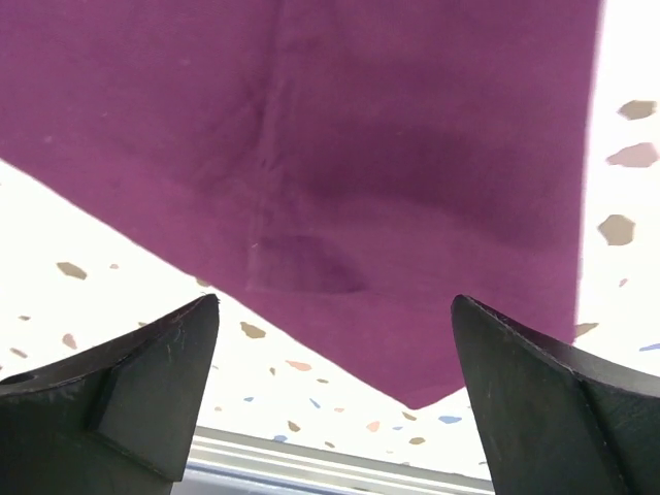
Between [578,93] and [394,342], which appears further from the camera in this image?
[394,342]

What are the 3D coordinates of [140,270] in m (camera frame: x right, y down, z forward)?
(-0.117, 0.010, 0.239)

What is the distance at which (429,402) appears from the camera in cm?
28.6

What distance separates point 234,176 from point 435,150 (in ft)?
0.296

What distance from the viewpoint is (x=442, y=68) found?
147 millimetres

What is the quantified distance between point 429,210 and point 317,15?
0.304ft

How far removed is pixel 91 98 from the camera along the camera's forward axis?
0.555 feet

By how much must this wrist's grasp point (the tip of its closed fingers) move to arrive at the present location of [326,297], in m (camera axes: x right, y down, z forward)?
(-0.005, 0.007, 0.081)

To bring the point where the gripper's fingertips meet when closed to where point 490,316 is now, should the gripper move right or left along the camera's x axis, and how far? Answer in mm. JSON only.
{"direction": "right", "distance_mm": 45}

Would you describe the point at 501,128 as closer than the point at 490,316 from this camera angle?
No

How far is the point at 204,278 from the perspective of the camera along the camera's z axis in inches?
9.15

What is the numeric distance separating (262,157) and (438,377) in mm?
181

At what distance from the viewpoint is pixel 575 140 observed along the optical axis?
0.159 meters

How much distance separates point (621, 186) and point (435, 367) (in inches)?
5.77

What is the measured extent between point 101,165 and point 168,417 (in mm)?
139

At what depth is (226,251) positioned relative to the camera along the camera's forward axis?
0.217 metres

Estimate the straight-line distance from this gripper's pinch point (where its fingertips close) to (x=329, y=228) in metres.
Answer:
0.059

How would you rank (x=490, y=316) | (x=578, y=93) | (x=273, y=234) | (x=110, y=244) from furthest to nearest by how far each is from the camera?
(x=110, y=244)
(x=273, y=234)
(x=578, y=93)
(x=490, y=316)

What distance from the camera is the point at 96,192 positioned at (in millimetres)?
203

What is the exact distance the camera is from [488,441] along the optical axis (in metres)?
0.113

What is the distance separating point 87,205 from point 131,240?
0.028 meters

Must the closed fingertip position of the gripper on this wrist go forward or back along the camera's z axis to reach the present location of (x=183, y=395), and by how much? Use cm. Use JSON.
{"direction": "back", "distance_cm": 3.6}

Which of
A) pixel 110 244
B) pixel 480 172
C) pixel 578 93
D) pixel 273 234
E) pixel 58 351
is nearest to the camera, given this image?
pixel 578 93

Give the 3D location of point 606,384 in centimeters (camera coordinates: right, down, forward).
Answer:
(4.4, 2.2, 6.6)

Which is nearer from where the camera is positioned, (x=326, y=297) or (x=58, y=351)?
(x=326, y=297)

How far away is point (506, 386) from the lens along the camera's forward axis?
101mm

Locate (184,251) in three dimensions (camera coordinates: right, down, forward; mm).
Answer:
(-84, -2, 221)
